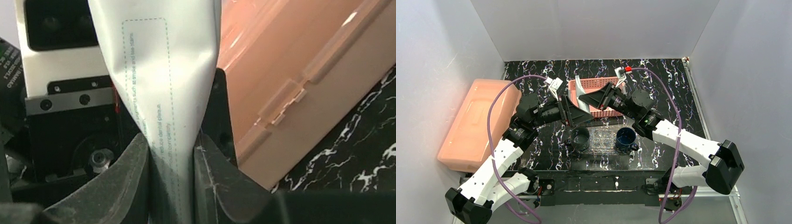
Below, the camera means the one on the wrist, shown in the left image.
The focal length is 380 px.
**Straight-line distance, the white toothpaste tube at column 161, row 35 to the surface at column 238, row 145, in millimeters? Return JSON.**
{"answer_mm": 461}

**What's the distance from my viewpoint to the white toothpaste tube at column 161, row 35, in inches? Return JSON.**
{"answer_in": 5.1}

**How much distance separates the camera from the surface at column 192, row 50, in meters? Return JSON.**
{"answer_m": 0.128}

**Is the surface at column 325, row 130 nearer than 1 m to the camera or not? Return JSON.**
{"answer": true}

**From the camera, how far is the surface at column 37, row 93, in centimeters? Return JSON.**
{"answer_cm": 20.0}

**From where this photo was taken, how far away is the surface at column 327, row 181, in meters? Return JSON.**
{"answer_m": 0.561}

